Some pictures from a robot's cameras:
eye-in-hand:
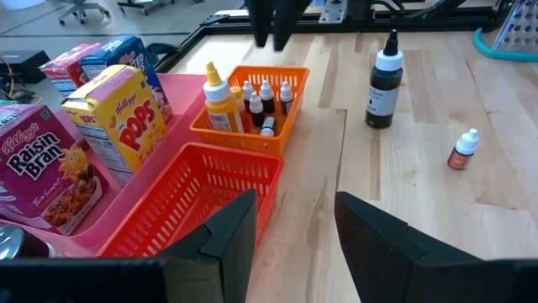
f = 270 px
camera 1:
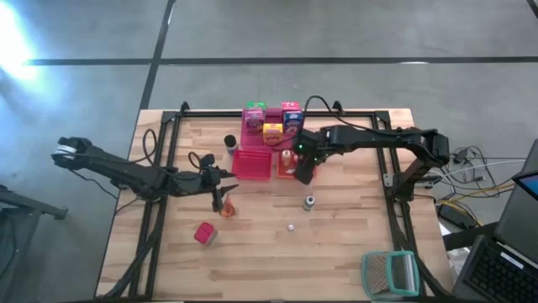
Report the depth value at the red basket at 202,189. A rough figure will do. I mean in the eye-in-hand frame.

311 mm, roughly.

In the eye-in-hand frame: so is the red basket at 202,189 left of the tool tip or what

yep

